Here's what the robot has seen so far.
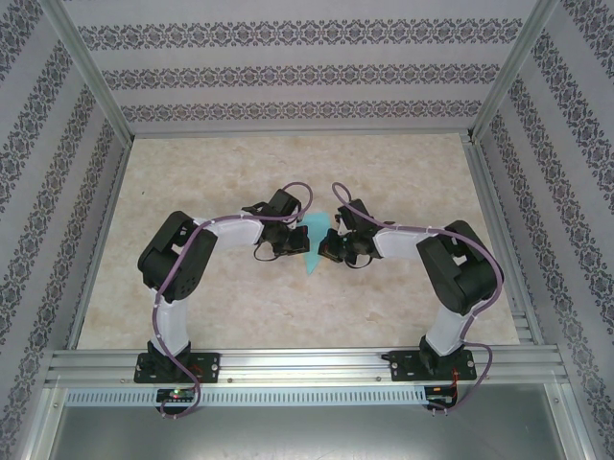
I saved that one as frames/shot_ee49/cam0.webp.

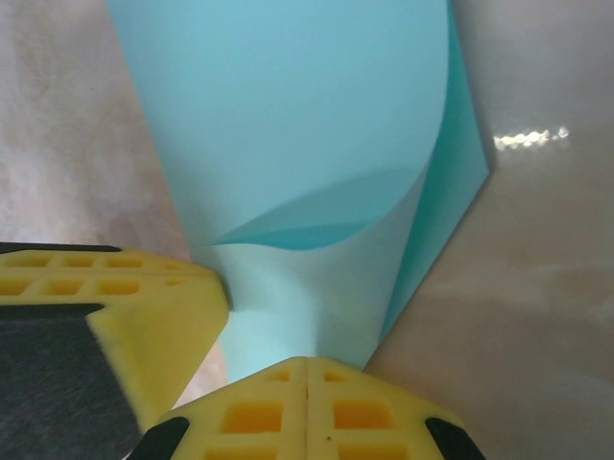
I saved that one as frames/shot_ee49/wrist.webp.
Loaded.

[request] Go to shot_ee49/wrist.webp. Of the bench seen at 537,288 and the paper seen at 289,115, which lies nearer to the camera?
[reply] The bench
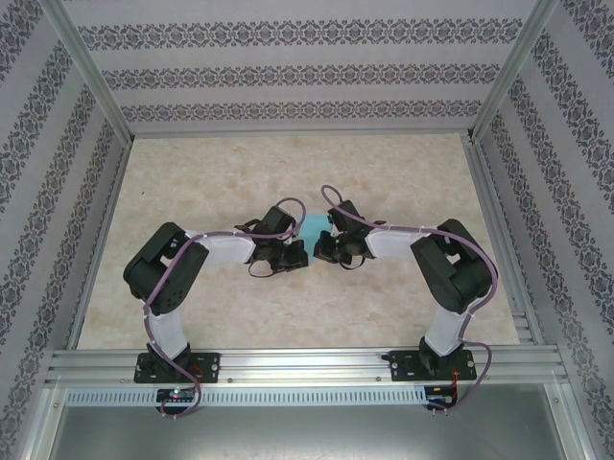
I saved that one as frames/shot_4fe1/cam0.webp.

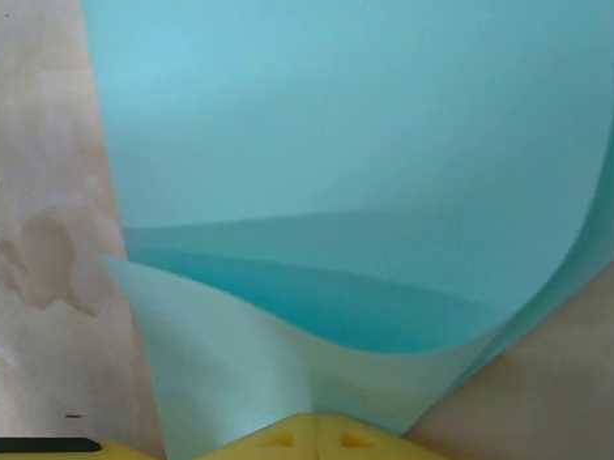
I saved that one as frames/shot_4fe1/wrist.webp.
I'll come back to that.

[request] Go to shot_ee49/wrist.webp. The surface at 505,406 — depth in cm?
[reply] 7.1 centimetres
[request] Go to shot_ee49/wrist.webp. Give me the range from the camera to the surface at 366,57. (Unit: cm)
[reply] 7.0 centimetres
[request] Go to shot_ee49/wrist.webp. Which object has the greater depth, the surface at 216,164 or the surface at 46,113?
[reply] The surface at 46,113
